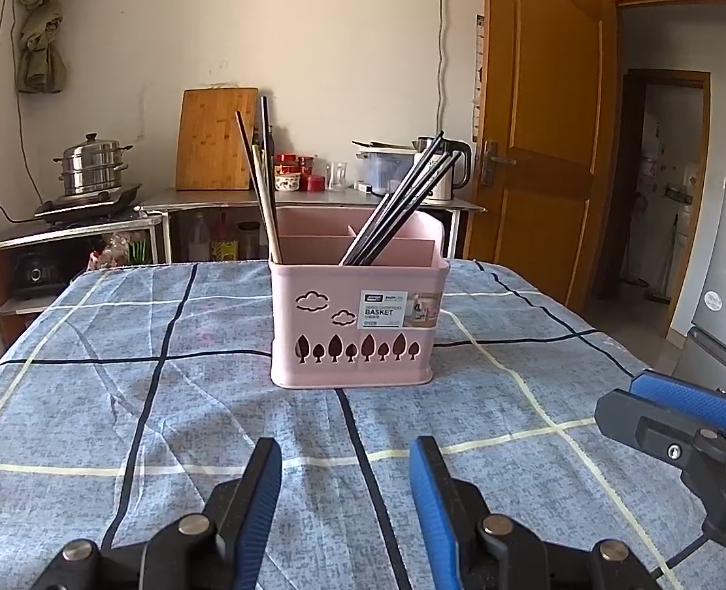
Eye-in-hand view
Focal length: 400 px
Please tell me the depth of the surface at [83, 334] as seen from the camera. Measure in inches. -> 14.8 in
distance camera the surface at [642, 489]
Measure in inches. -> 8.8 in
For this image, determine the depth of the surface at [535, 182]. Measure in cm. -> 155.1 cm
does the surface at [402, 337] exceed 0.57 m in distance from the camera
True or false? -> false
